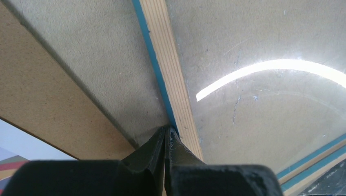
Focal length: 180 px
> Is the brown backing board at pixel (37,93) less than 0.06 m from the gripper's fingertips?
No.
